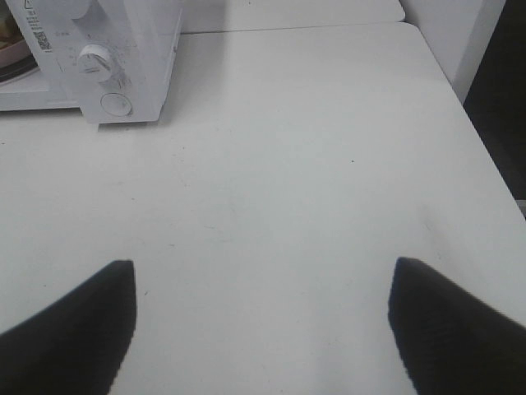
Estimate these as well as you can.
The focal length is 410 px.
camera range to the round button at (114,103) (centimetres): 50
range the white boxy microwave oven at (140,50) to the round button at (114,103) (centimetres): 8
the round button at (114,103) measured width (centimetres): 4
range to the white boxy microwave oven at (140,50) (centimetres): 46
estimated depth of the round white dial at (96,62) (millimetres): 442
